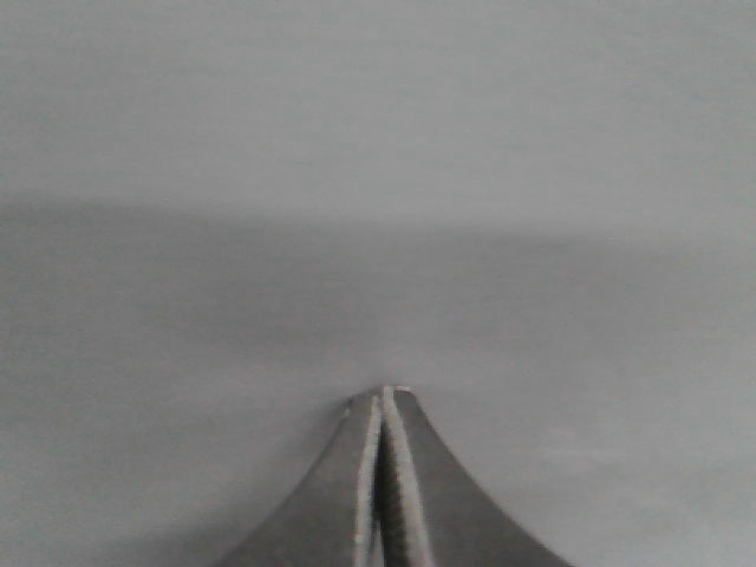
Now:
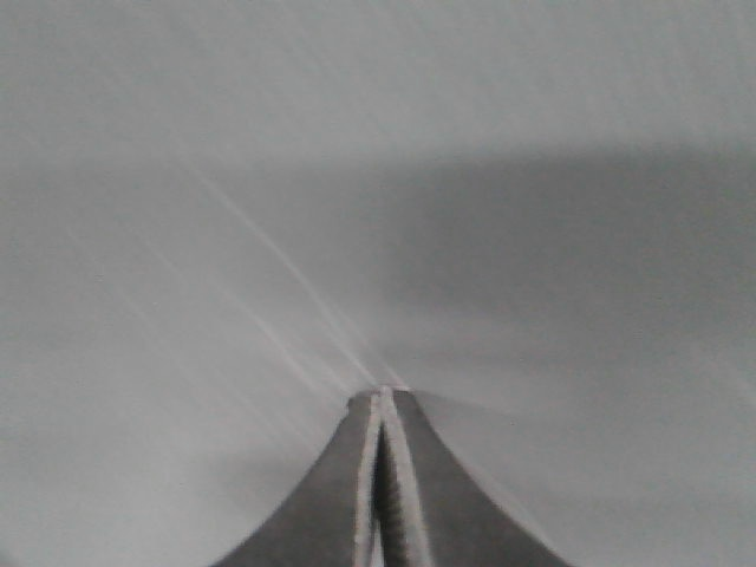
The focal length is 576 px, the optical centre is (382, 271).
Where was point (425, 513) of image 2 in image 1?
on the gripper
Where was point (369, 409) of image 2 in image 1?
on the gripper
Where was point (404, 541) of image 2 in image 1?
on the gripper
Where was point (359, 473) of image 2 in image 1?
on the gripper
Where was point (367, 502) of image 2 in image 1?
on the gripper
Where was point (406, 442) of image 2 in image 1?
on the gripper
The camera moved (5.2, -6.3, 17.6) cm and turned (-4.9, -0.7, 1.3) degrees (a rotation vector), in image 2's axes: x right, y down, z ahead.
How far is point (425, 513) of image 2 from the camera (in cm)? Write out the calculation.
Same point in image 1: it moves with the camera, so can't triangulate
Estimated depth ≈ 7.3 cm
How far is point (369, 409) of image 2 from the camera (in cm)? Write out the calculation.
Same point in image 1: it moves with the camera, so can't triangulate
Estimated depth ≈ 10.3 cm
